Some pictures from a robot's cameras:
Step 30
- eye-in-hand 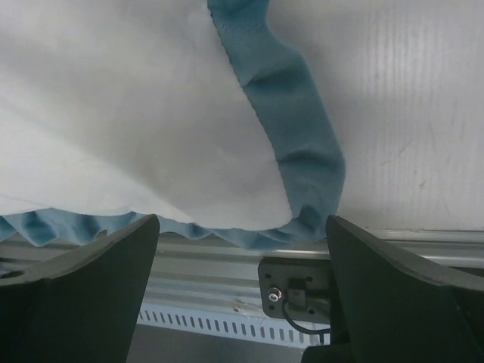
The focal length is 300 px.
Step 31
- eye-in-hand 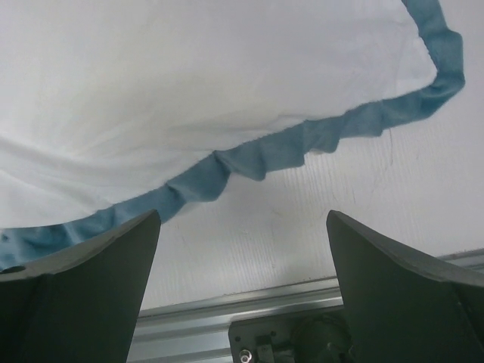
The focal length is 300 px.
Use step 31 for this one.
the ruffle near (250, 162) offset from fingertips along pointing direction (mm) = 127
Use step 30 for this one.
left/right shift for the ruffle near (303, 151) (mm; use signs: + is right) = 43
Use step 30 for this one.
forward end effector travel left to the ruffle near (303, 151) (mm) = 63
